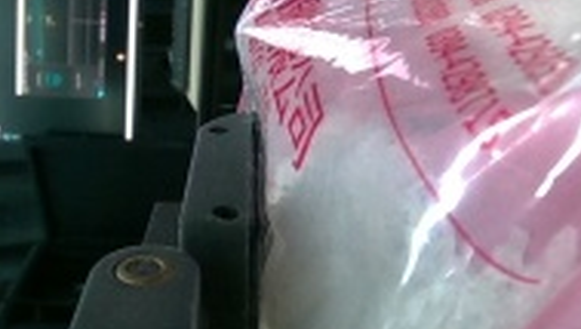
- distance from camera to point column 219, row 309: 0.3 feet
- distance camera to point column 23, row 179: 6.4 feet
- point column 63, row 195 distance from lens: 5.9 feet
- point column 410, row 241 observed depth: 0.2 feet
